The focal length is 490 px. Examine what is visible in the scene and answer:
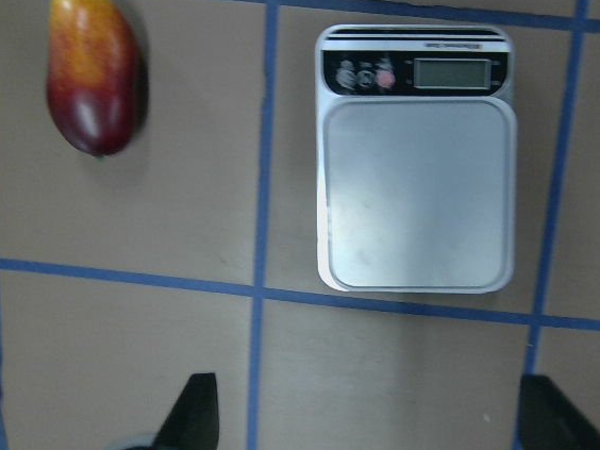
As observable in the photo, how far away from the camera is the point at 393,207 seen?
37.3 centimetres

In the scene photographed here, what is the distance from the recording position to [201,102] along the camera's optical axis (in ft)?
1.32

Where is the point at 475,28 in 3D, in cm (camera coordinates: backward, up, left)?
(-36.1, 14.5, -12.9)

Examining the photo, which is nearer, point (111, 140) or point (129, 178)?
point (111, 140)

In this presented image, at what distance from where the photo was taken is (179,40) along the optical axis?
39.6cm

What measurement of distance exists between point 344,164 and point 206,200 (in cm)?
12.3

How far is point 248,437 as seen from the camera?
0.45 metres

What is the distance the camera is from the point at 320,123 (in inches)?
14.55

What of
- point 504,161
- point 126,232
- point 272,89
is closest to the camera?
point 504,161

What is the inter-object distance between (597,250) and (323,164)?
0.24 meters

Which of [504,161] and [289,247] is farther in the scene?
[289,247]

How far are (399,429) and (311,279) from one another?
160 millimetres

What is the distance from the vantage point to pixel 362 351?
0.43 m

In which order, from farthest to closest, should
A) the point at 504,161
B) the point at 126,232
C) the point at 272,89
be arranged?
the point at 126,232 → the point at 272,89 → the point at 504,161

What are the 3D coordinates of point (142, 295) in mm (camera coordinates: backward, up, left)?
(-433, -61, 137)

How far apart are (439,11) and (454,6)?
0.47 inches

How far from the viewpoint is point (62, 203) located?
42.3 cm

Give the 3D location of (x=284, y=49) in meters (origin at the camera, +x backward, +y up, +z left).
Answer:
(-0.393, 0.139, 0.012)

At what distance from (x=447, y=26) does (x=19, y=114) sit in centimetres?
34.6

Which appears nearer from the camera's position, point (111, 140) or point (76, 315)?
point (111, 140)

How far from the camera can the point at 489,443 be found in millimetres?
438

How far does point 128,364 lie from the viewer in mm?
445

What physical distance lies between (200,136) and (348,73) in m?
0.13
